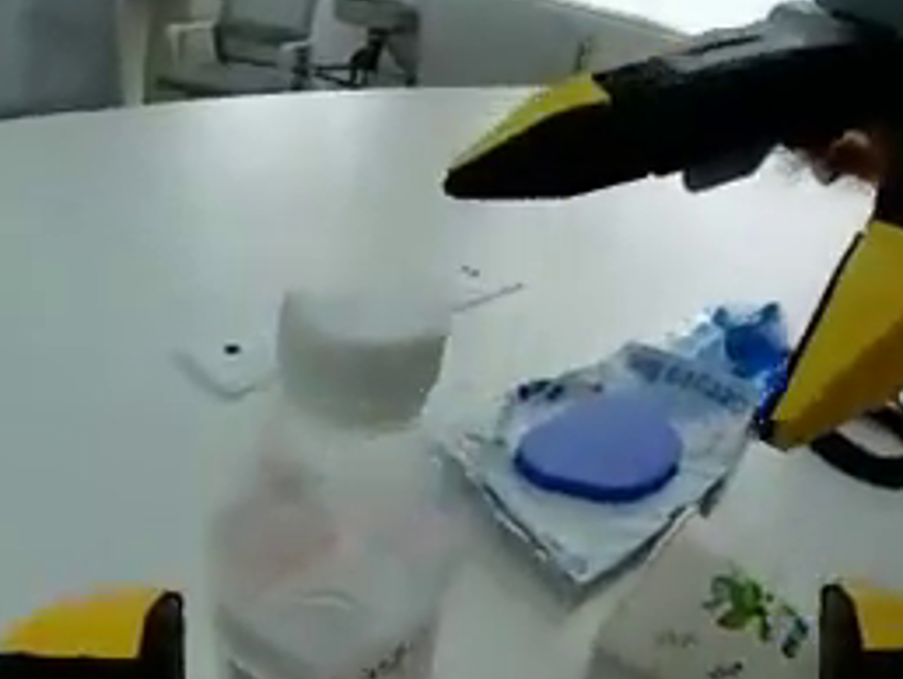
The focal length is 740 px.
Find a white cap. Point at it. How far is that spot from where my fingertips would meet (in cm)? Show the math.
Where the fingertips would meet: pixel (487, 557), depth: about 12.4 cm
White cap: pixel (358, 351), depth: about 12.9 cm
Forward = object depth - fingertip depth = 12.9 - 12.4 = 0.5 cm
Right of the fingertips: about -2.3 cm
Down from the fingertips: about -3.6 cm
Distance = sqrt(forward^2 + right^2 + down^2) = sqrt(0.5^2 + (-2.3)^2 + (-3.6)^2) = 4.3 cm
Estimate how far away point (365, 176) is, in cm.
78.6
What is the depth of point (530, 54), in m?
2.92
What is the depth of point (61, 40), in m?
1.26
